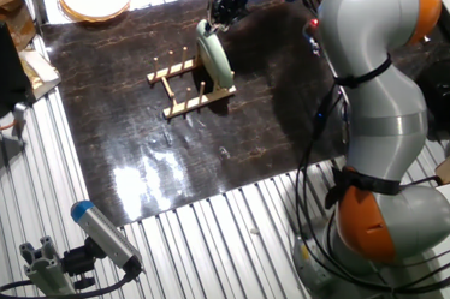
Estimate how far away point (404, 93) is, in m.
0.943
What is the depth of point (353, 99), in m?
0.984
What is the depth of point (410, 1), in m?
0.925
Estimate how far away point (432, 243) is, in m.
0.970
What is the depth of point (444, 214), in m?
0.991
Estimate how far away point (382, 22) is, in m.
0.920
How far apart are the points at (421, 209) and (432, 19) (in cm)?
33.7
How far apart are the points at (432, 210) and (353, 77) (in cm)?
28.3
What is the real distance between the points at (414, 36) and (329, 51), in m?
0.149
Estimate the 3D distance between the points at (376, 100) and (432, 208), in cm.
22.8
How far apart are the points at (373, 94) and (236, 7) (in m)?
0.475
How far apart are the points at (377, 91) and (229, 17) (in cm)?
48.8
